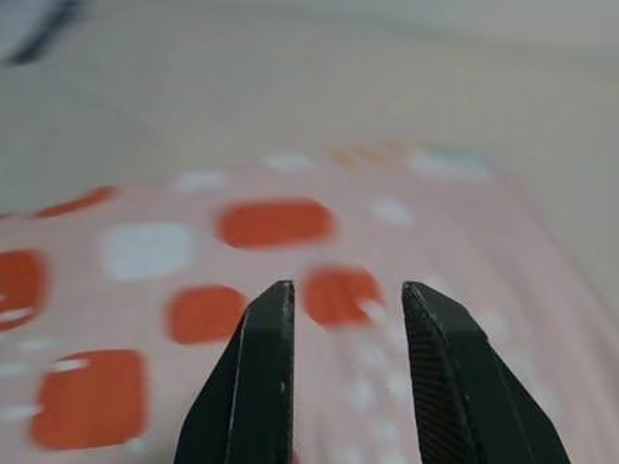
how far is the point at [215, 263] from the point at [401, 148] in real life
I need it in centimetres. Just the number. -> 18.9
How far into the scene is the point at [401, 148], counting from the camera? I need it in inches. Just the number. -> 17.5
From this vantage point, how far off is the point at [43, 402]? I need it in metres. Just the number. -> 0.272
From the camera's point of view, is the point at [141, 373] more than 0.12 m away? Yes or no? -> Yes.
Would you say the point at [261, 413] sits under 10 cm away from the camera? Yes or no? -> Yes.
